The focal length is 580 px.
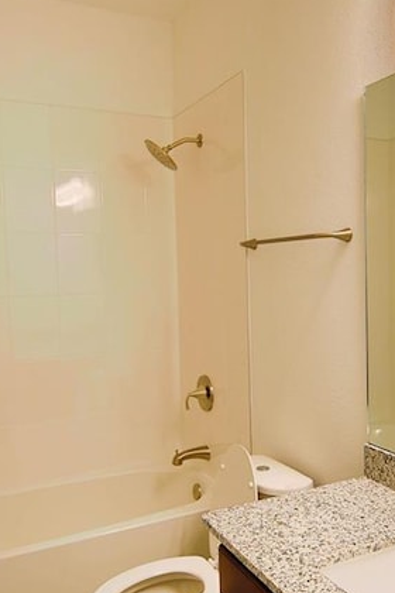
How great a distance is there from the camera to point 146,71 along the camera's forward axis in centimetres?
303

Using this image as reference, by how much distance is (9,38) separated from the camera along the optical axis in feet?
9.08

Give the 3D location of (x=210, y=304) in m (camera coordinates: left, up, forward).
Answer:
(-0.07, -0.04, 2.74)

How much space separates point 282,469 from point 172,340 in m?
1.24

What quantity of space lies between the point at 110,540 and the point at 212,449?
0.61 meters

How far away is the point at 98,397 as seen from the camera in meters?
2.99

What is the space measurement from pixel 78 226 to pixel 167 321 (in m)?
0.67

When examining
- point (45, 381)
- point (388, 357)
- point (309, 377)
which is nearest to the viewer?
point (388, 357)

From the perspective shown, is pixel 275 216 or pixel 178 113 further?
pixel 178 113

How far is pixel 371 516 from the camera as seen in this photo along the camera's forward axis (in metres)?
1.42

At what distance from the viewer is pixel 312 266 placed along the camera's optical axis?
196 cm

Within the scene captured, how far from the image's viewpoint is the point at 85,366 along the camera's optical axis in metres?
2.96

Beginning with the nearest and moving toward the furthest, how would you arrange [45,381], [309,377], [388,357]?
[388,357], [309,377], [45,381]

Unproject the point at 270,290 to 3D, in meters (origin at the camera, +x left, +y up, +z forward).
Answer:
(-0.29, 0.02, 2.21)

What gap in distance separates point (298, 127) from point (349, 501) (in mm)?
1228

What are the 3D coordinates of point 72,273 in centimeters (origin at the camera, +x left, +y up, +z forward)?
(60, 11, 292)

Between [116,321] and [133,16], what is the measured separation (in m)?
1.54

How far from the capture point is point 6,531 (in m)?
2.74

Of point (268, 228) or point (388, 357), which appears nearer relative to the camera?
point (388, 357)

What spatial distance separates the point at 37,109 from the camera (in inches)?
111

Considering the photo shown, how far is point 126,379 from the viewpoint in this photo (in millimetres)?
3048

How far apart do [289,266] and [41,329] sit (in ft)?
4.47

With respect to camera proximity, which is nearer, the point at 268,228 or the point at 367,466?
the point at 367,466
